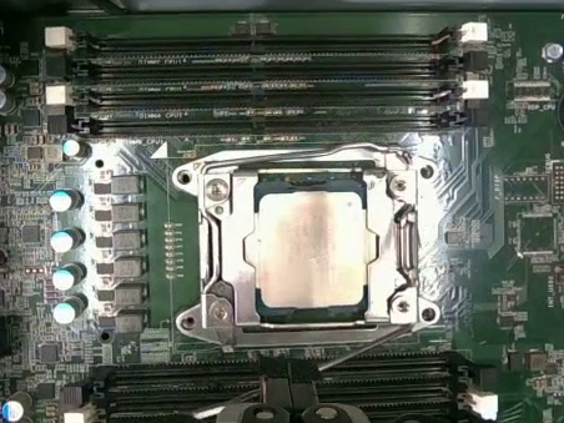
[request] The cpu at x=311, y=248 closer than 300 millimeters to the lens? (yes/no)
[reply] Yes.
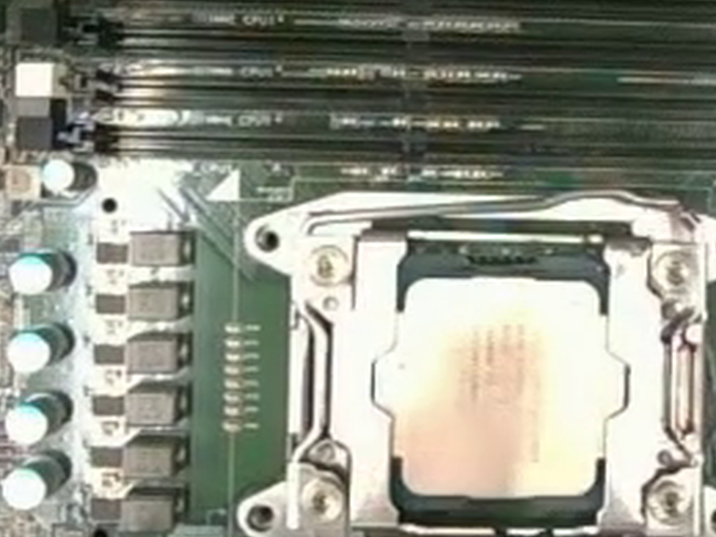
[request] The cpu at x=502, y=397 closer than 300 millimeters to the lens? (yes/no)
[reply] Yes.
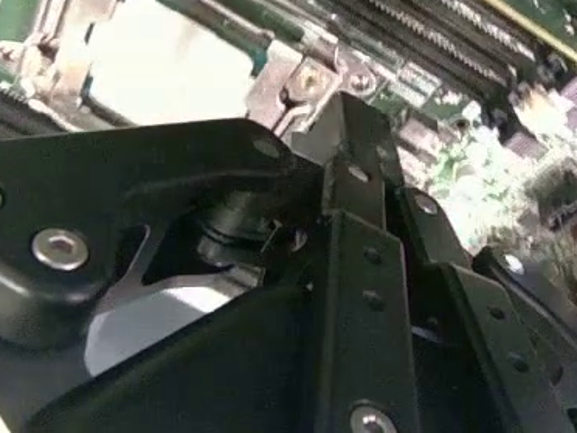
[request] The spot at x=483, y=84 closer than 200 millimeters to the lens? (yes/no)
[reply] Yes.
